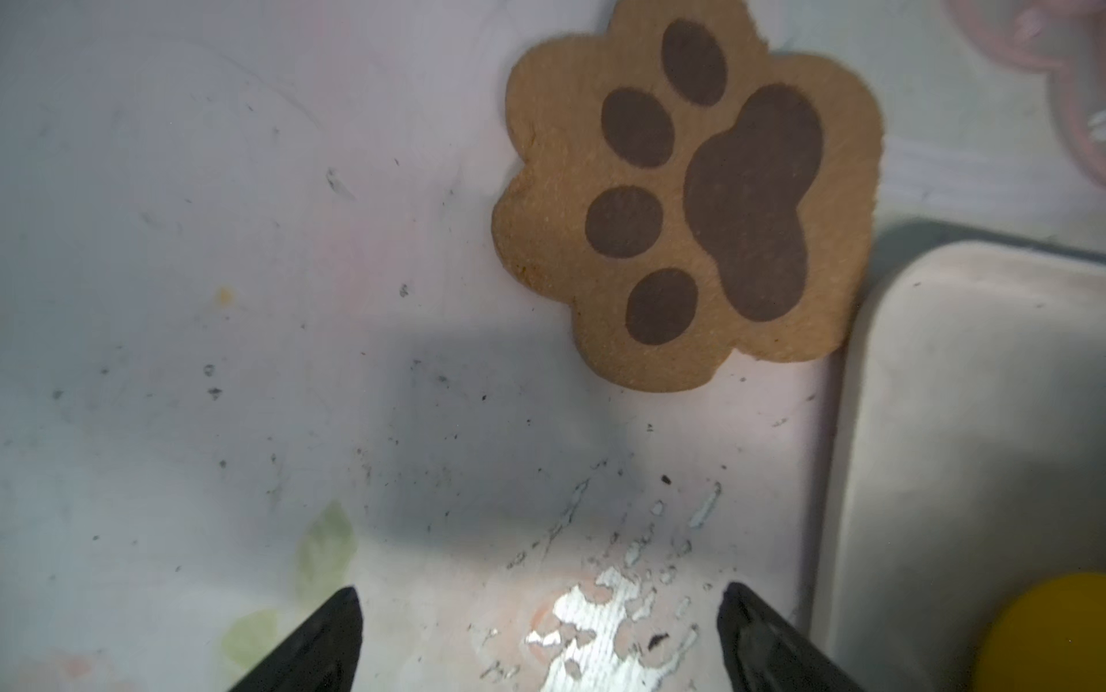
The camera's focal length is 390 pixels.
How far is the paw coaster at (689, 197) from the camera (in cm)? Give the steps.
True size ~ 11.9 cm
Edges: (516, 175), (871, 215)
Size in the image = sqrt((871 - 516)**2 + (215 - 175)**2) = 357 px
Distance from the camera = focal length * true size / size in the image = 390 * 11.9 / 357 = 13.0 cm
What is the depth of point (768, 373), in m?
0.129
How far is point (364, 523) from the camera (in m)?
0.118
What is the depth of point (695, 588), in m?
0.129
